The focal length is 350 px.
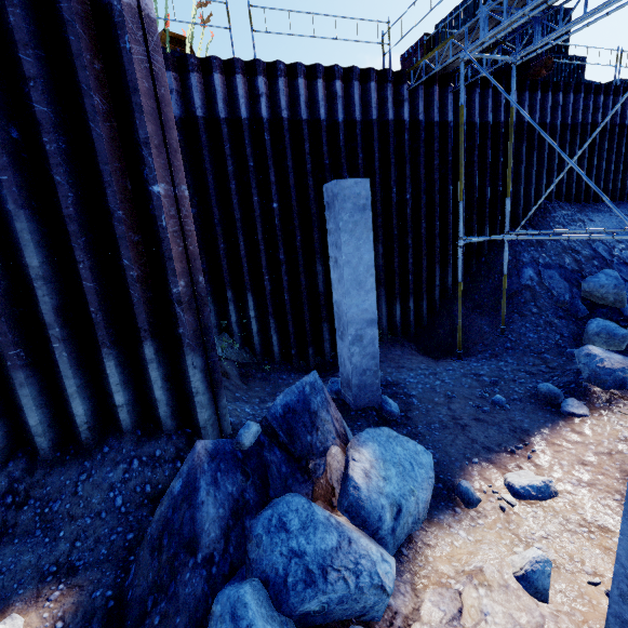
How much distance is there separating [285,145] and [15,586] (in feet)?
29.8

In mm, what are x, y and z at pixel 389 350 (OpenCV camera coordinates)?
(2291, 1111, 10290)

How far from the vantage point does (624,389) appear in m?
6.15

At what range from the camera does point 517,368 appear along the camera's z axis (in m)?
8.03

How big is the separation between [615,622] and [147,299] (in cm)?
562

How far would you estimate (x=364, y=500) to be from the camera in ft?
11.6

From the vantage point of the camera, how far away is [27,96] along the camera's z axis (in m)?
4.03

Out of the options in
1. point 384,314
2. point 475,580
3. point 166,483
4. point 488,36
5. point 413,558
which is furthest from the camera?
point 384,314

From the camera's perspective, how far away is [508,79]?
34.9ft

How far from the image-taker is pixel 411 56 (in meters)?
19.3

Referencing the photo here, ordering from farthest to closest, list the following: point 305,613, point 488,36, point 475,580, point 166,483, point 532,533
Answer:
point 488,36
point 166,483
point 532,533
point 475,580
point 305,613

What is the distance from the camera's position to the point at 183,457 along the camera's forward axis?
199 inches

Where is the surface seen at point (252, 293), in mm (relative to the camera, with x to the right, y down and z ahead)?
(-1617, -537, 9269)

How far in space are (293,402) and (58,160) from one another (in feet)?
13.0

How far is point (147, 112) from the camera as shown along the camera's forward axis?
174 inches

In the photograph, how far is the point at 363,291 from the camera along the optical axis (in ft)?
20.3

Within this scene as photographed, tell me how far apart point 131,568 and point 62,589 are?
81 cm

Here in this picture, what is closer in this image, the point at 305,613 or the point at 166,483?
the point at 305,613

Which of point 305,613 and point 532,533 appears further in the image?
point 532,533

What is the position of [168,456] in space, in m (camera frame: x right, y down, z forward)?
(-2.07, 2.04, 4.97)

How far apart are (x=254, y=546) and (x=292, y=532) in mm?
345

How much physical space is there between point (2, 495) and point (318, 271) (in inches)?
294

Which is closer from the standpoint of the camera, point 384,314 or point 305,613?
point 305,613
